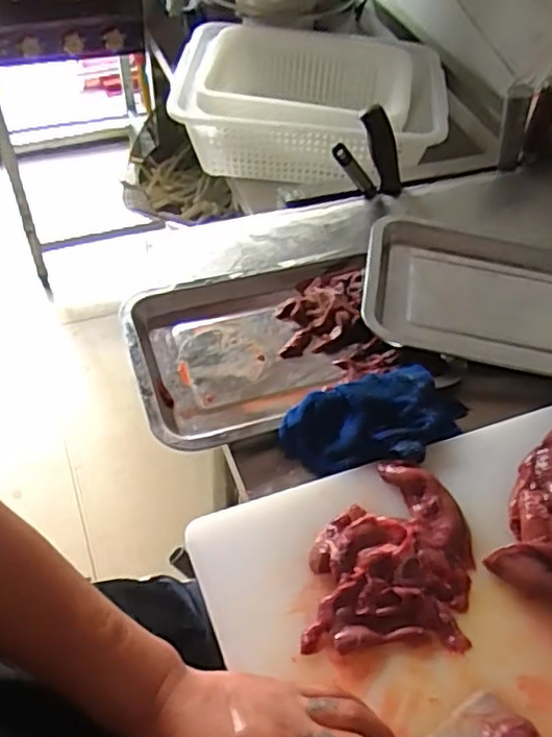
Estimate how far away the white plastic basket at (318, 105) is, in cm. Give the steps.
Edge pixels: (168, 96), (448, 123)
True size ≈ 42.1 cm
Size in pixels = √((448 − 168)² + (123 − 96)²) = 281 px
Focal length ≈ 670 px
Depth = focal length × true size ÷ size in pixels = 670 × 42.1 ÷ 281 = 100.4 cm
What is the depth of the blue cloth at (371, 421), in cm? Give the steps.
Edge pixels: (281, 450), (462, 405)
True size ≈ 16.4 cm
Size in pixels = √((462 − 281)² + (450 − 405)²) = 187 px
Depth = focal length × true size ÷ size in pixels = 670 × 16.4 ÷ 187 = 58.8 cm
